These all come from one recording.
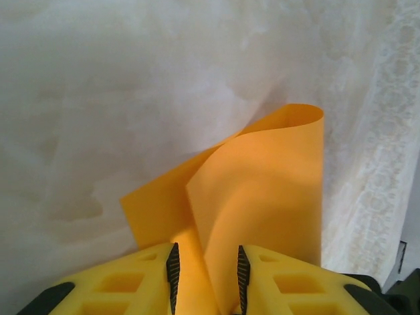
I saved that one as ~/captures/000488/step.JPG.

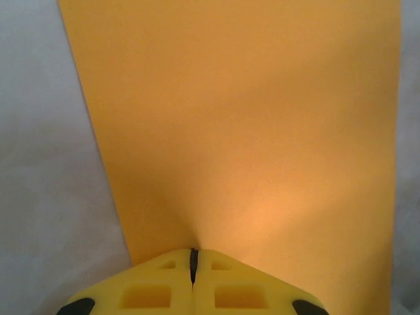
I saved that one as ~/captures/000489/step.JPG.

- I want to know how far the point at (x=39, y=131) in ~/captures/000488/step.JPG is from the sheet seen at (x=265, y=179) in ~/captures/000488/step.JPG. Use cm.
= 9.3
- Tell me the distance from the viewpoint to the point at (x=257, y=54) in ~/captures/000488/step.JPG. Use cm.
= 10.7
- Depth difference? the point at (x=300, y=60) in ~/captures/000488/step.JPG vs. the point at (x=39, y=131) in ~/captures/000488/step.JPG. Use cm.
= 7.1
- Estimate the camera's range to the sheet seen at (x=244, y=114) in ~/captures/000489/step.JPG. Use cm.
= 8.7
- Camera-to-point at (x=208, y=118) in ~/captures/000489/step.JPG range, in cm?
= 8.3
